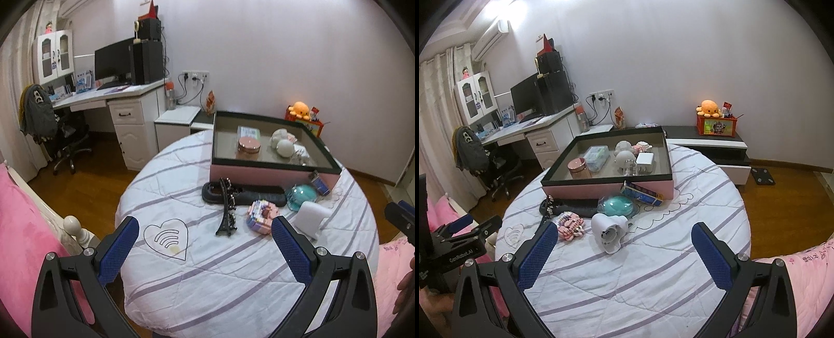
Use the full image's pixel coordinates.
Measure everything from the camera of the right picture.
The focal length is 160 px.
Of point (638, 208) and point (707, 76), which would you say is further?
point (707, 76)

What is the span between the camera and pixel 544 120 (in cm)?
112.0

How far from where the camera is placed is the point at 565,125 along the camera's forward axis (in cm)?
127.4

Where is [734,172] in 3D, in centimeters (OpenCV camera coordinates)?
(87.5, -4.2, 105.0)

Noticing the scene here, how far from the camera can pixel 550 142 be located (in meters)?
1.179

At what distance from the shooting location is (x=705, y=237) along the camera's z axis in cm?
8.6

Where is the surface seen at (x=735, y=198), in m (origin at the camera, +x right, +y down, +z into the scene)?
(0.226, 0.041, 0.264)

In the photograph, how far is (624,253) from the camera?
0.229 meters

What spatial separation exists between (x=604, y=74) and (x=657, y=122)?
2.207ft

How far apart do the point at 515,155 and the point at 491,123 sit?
0.851 meters

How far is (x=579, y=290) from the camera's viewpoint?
0.608 ft

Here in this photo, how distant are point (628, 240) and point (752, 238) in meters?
1.065

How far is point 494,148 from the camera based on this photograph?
144.3 centimetres

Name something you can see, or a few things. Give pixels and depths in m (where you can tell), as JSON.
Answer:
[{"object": "white plug adapter", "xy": [645, 162], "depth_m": 0.369}, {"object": "blue-and-white carton", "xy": [642, 195], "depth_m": 0.285}, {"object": "pink-and-white block-built toy", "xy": [571, 225], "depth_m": 0.267}, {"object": "orange plush octopus", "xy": [708, 107], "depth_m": 1.017}, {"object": "clear plastic box", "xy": [597, 157]}, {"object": "rose-gold round tin", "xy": [578, 168], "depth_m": 0.351}]

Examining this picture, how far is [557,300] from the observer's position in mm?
171

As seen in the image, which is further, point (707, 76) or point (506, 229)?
point (707, 76)

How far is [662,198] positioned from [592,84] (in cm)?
142.8

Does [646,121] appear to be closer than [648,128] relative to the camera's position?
No
